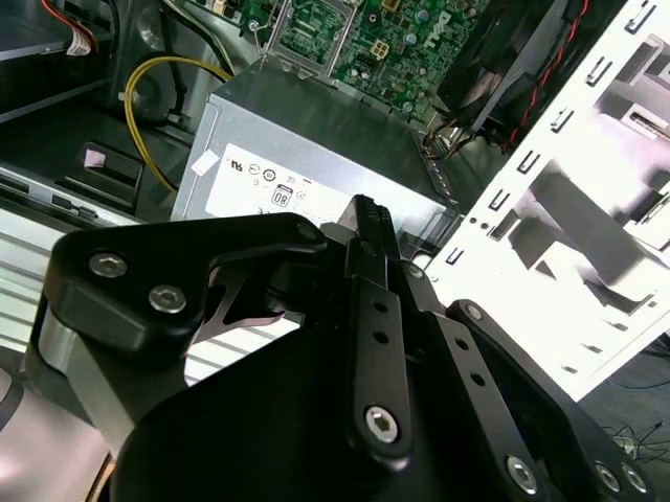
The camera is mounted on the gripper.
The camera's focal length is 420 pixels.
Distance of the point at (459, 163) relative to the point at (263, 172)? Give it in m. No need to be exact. 0.14m
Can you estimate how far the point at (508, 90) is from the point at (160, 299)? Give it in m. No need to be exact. 0.18m
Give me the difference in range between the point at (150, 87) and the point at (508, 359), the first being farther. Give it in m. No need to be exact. 0.24m
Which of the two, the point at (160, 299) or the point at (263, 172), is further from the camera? The point at (263, 172)
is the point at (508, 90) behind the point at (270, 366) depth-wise Yep
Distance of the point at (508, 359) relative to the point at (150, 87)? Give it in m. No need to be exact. 0.35m
